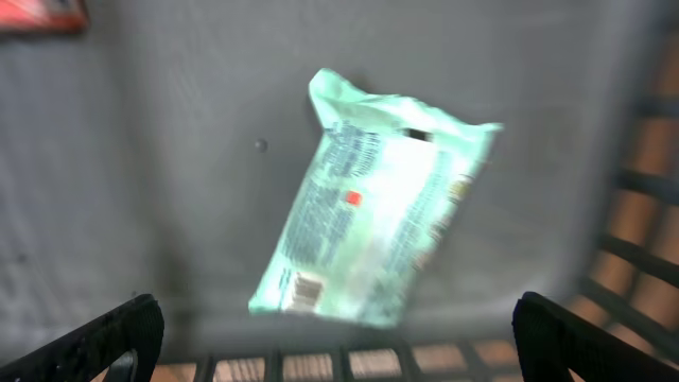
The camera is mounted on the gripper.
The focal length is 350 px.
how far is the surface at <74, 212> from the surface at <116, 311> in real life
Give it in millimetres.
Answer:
Close to 120 millimetres.
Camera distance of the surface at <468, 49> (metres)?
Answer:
About 0.159 metres.
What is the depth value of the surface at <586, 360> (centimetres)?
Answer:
I'd say 6.7 centimetres.
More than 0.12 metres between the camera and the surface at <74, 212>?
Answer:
Yes.
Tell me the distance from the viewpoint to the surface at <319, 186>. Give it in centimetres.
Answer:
Close to 17.0 centimetres.
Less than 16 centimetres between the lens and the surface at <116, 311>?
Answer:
Yes.
